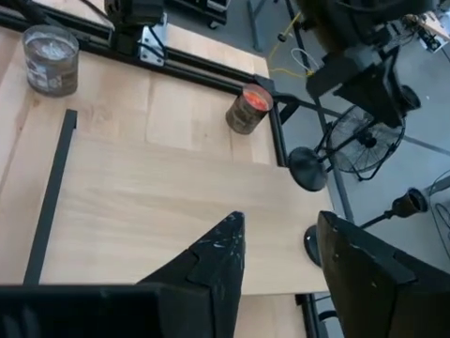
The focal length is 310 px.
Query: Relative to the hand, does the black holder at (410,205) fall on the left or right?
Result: Compared with the jaws, the black holder at (410,205) is off to the right.
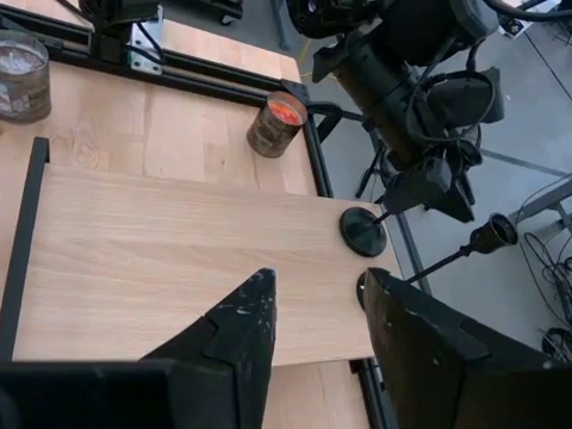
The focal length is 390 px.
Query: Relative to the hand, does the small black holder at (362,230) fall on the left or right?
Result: Compared with the jaws, the small black holder at (362,230) is off to the right.
